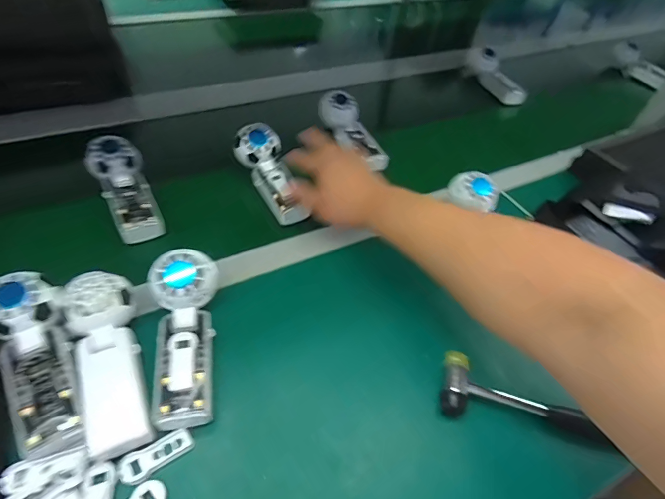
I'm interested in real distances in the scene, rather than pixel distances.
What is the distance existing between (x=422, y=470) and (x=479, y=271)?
0.19 metres

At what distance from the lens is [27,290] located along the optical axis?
14.23 inches

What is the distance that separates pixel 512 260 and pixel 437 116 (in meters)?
1.19

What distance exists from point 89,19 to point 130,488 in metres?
0.81

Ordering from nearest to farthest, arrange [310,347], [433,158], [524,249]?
[524,249]
[310,347]
[433,158]

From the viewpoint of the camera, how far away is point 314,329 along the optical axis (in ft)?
1.36

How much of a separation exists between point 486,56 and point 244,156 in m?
0.60

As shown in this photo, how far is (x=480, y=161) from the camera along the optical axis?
0.98m

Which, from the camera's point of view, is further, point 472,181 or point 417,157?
point 417,157

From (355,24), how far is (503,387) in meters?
1.06

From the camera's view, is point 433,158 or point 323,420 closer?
point 323,420

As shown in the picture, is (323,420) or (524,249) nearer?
(524,249)

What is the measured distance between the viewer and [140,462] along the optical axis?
32.8 centimetres

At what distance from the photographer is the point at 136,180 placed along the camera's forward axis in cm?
52.5

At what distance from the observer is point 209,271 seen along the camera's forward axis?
40.7 centimetres

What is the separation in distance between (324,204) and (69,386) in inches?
12.53

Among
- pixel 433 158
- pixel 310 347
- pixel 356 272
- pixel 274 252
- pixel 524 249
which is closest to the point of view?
pixel 524 249

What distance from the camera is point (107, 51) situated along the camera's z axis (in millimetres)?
767

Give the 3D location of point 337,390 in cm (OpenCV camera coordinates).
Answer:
(0.5, 13.9, 38.6)

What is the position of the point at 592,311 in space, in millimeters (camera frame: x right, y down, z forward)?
(187, 45, 282)

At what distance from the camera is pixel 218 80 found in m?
1.17

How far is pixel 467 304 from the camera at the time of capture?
1.228 ft

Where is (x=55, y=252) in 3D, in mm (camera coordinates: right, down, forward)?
(-356, 4, 504)
